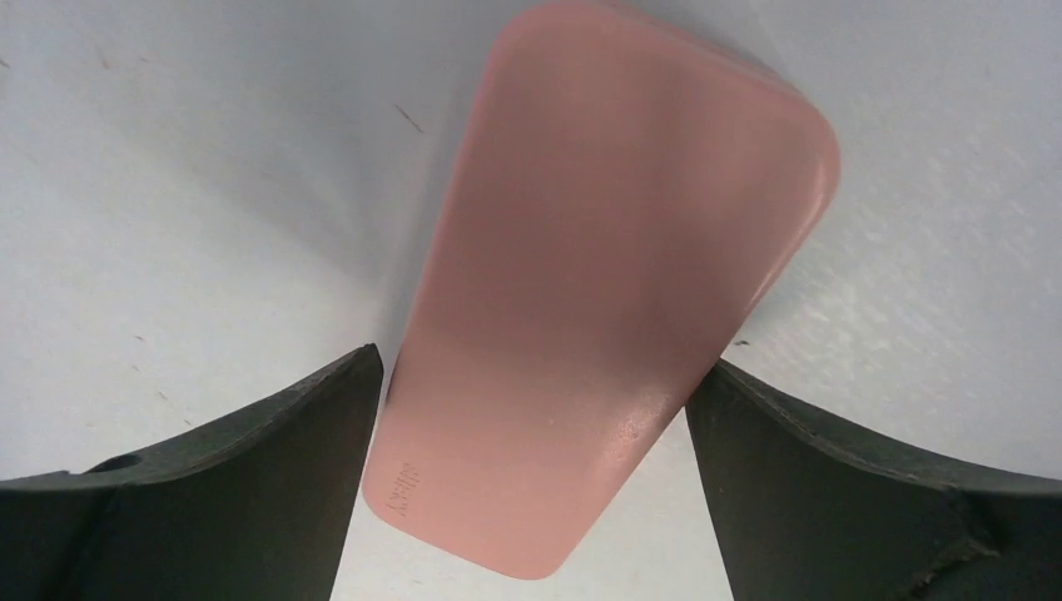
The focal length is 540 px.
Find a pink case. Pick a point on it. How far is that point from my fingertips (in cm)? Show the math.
Where the fingertips would meet: at (529, 362), depth: about 14.9 cm
Pink case: at (643, 187), depth: about 10.8 cm
Forward = object depth - fingertip depth = 10.8 - 14.9 = -4.1 cm
Right of the fingertips: about 2.3 cm
Down from the fingertips: about -4.0 cm
Straight-line distance = sqrt(forward^2 + right^2 + down^2) = sqrt((-4.1)^2 + 2.3^2 + (-4.0)^2) = 6.2 cm
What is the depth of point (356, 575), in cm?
25.8
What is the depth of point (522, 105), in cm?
10.6
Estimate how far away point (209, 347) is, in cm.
19.8
